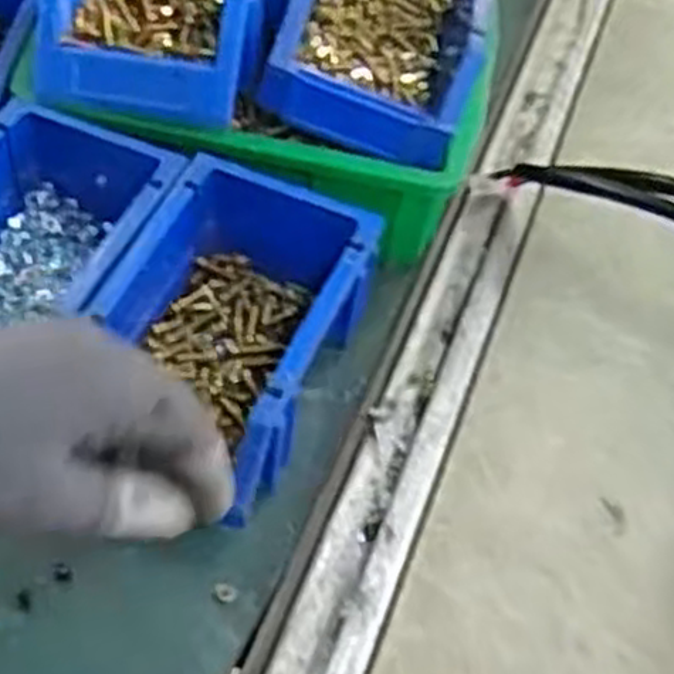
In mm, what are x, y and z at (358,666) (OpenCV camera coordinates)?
(9, 148, 454)

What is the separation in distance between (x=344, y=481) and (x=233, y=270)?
12.6cm

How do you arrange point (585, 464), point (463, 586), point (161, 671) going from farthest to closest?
point (585, 464) → point (463, 586) → point (161, 671)

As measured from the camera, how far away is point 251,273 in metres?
0.54

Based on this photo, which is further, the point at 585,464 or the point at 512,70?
the point at 512,70

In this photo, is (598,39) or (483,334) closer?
(483,334)

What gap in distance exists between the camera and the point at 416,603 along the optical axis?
0.47 meters

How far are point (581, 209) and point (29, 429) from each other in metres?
0.44

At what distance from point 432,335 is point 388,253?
0.171 feet

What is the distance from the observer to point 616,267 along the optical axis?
631mm

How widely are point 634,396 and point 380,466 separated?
0.486ft

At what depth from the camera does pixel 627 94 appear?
73.2cm

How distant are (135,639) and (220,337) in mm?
162

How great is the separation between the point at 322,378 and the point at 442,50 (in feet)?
0.67

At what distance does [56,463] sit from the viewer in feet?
1.06

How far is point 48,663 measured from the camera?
1.360 feet

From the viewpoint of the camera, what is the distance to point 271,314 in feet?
1.75

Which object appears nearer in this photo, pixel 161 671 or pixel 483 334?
pixel 161 671

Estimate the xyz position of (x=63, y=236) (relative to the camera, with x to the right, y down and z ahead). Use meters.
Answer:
(-0.148, -0.054, 0.546)

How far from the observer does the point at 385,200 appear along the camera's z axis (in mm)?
543

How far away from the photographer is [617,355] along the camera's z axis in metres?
0.58

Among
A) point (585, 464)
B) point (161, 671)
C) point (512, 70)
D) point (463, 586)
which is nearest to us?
point (161, 671)

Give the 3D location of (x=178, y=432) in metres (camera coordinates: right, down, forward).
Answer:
(-0.054, 0.032, 0.340)
